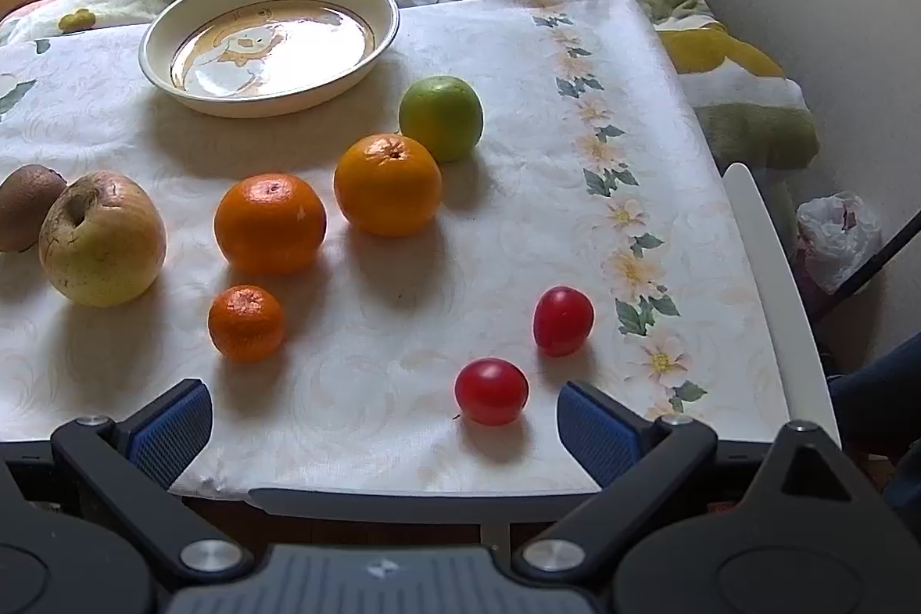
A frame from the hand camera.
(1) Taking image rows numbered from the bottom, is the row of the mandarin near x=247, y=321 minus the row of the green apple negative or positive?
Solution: negative
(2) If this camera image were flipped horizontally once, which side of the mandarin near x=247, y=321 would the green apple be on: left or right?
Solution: left
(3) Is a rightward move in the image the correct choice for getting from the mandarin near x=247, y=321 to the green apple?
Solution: yes
